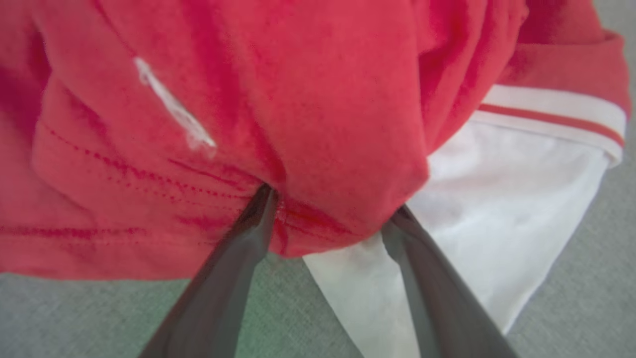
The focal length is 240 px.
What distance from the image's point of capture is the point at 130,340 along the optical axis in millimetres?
78

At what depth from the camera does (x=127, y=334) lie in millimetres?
79

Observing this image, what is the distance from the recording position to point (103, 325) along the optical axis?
0.259ft

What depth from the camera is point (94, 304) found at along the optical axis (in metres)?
0.081
